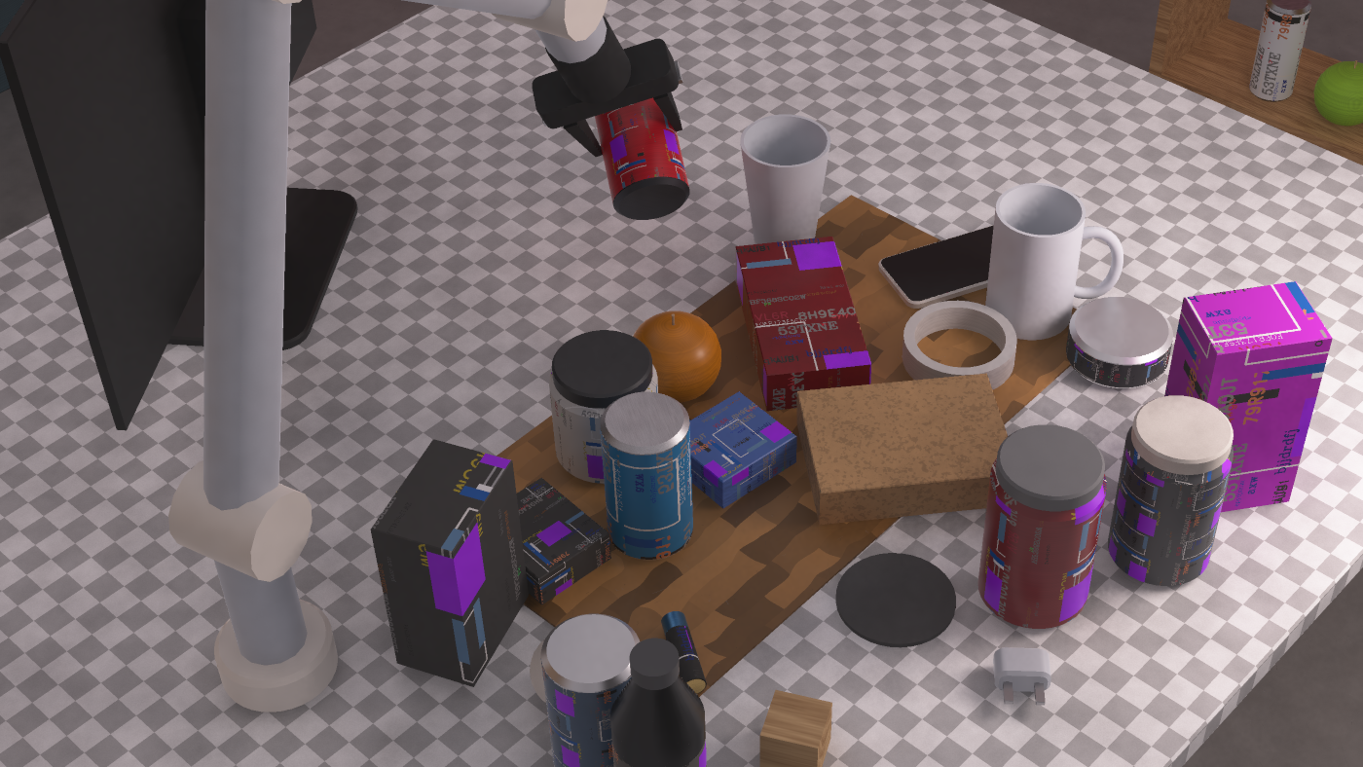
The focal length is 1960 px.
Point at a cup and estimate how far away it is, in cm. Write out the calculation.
Pixel: (785, 188)
Edge pixels: (782, 115), (795, 240)
Span in pixels = √((795 - 782)² + (240 - 115)²) = 126 px
Real span ≈ 11.2 cm
Distance from the camera = focal length × real span / span in pixels = 1960 × 11.2 / 126 = 174.2 cm
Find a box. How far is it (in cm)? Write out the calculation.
Pixel: (799, 319)
Edge pixels: (748, 331), (853, 306)
Span in pixels = √((853 - 748)² + (331 - 306)²) = 108 px
Real span ≈ 9.3 cm
Distance from the camera = focal length × real span / span in pixels = 1960 × 9.3 / 108 = 168.8 cm
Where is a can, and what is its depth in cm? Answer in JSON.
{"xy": [585, 686], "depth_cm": 125.9}
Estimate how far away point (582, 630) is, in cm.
129.1
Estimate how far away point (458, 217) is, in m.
1.82
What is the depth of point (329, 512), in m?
1.54
